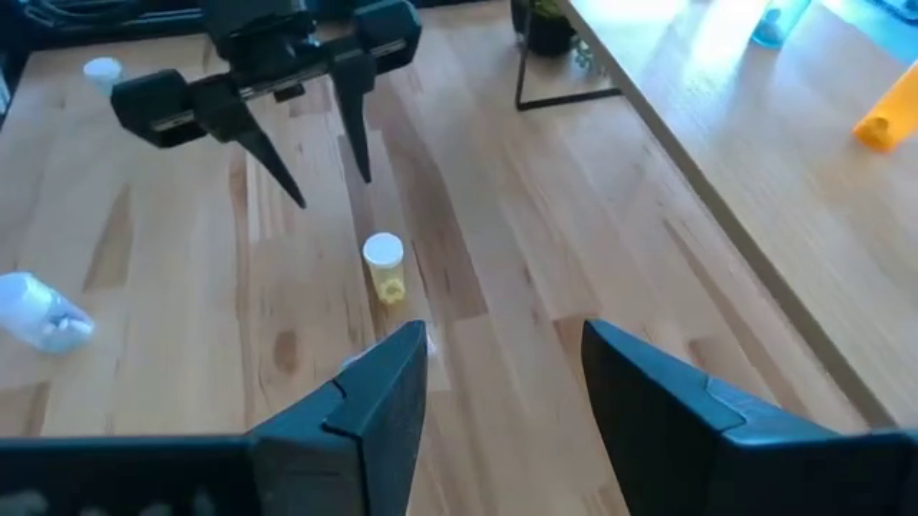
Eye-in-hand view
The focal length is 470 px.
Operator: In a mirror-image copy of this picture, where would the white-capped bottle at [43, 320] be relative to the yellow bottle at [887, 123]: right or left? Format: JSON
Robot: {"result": "right"}
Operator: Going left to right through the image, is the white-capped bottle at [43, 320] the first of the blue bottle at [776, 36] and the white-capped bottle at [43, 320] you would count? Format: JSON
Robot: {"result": "yes"}
